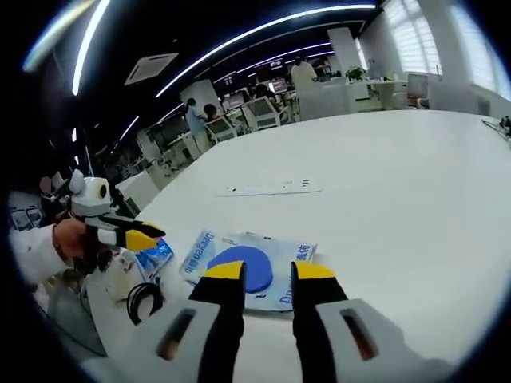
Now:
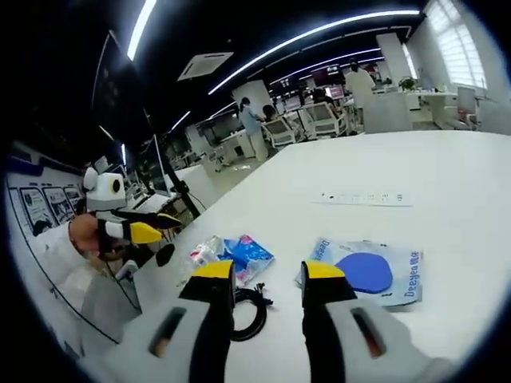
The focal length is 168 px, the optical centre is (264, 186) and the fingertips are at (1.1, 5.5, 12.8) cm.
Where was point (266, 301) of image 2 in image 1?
[161, 294]
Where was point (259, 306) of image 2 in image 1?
[156, 299]
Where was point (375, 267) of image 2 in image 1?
[254, 264]
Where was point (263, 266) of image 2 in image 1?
[163, 262]
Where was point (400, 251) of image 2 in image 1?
[286, 245]
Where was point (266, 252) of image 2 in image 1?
[168, 248]
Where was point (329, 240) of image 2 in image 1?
[213, 233]
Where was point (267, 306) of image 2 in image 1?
[163, 300]
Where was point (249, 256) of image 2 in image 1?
[155, 253]
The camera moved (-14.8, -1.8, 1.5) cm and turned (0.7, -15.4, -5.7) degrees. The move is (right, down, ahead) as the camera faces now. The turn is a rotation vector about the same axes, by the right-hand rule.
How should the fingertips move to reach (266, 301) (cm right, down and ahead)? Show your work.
Same point in image 1: (161, 294)
Lens distortion: too large to triangulate
Estimated depth: about 23.9 cm
Right of the camera: about 0.4 cm
Down from the camera: about 19.7 cm
Offset = (right, down, depth) - fingertips = (0.4, 19.7, 23.9) - (1.1, 5.5, 12.8) = (-0.7, 14.2, 11.1) cm
Between the fingers? no
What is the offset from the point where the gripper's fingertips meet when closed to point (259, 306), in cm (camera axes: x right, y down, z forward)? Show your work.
Same point in image 1: (156, 299)
Lens distortion: too large to triangulate
Estimated depth: about 23.9 cm
Right of the camera: about -0.9 cm
Down from the camera: about 20.9 cm
Offset = (right, down, depth) - fingertips = (-0.9, 20.9, 23.9) - (1.1, 5.5, 12.8) = (-2.0, 15.4, 11.1) cm
Between the fingers? no
